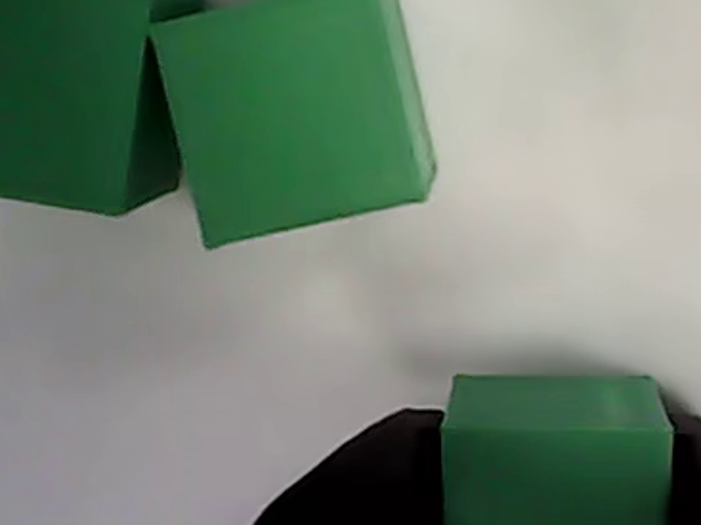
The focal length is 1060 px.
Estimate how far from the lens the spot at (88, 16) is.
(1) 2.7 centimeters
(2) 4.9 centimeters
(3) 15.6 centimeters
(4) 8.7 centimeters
(4)
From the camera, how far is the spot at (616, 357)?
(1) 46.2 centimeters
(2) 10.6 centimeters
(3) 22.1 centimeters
(2)
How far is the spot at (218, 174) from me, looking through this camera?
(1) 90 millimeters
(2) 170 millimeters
(1)
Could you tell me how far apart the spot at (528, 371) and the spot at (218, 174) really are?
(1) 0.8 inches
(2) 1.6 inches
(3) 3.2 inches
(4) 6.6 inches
(2)
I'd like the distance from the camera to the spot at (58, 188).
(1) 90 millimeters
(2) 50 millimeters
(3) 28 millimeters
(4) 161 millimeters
(1)
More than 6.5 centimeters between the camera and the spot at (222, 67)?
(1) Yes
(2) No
(1)
